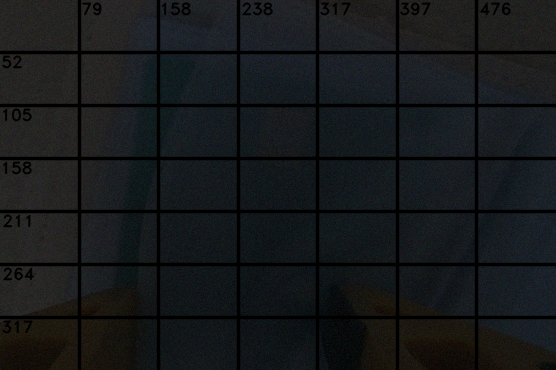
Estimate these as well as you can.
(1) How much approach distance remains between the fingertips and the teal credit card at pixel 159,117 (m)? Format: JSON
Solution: {"result_m": 0.020}
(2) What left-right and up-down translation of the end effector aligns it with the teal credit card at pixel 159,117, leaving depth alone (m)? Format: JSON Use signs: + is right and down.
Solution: {"right_m": -0.016, "down_m": -0.032}
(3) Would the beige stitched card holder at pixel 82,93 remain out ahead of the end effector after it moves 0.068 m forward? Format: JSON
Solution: {"result": false}
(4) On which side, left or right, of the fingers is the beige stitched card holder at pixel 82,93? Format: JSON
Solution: {"result": "left"}
